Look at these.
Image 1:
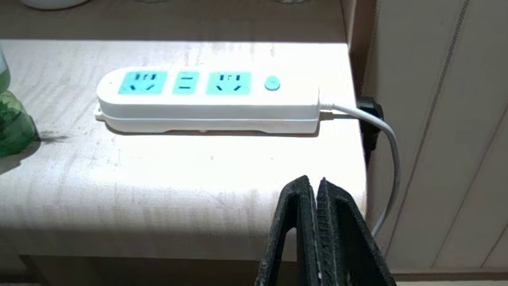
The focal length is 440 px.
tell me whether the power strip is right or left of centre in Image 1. left
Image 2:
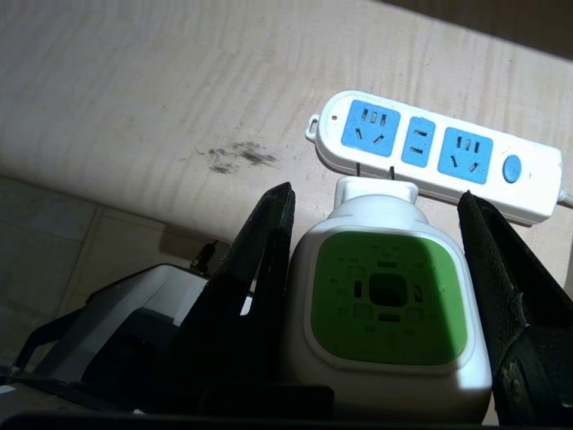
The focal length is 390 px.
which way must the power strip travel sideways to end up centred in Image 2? left
